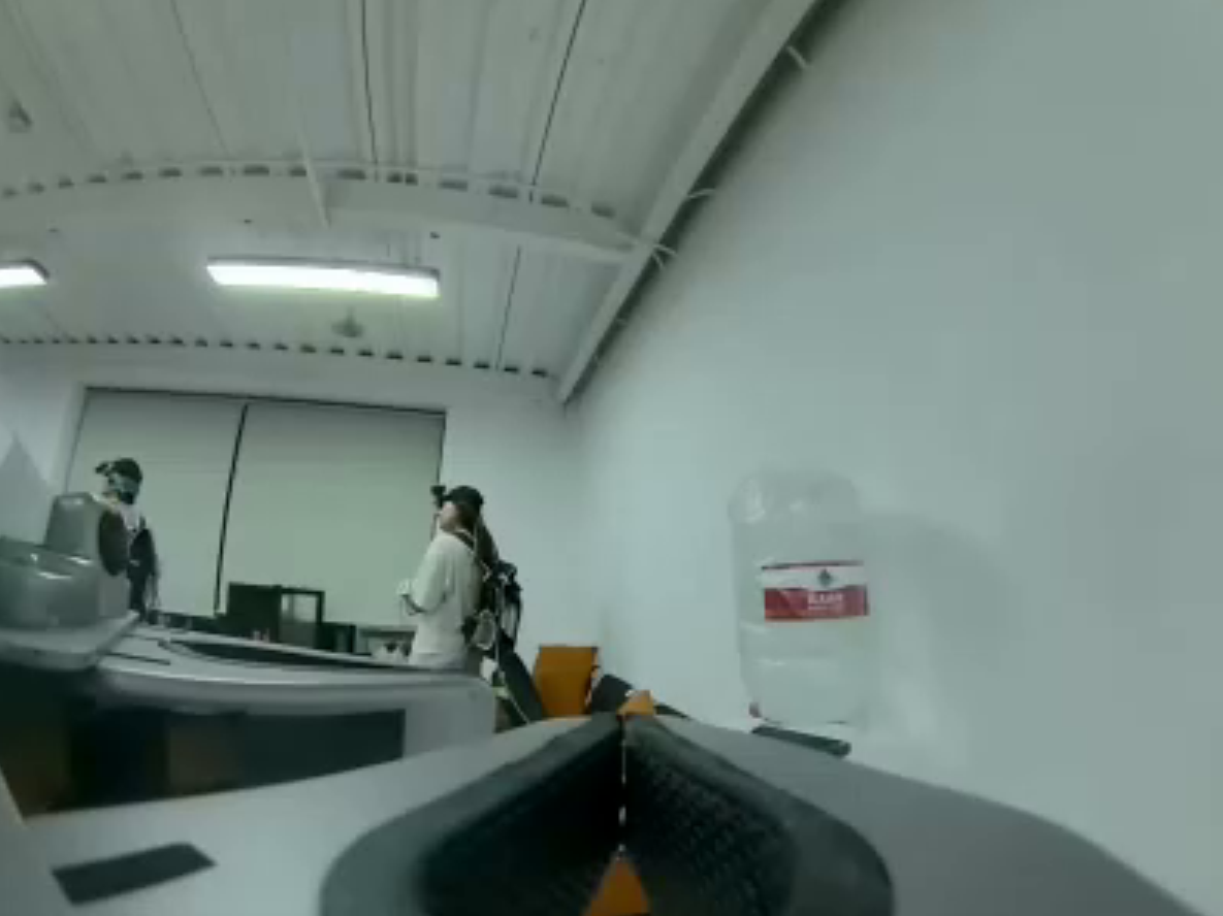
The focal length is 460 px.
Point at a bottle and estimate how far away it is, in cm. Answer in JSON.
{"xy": [797, 527], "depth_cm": 80.5}
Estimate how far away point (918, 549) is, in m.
0.815
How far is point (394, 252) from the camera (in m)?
2.245
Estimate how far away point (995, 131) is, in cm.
62.0
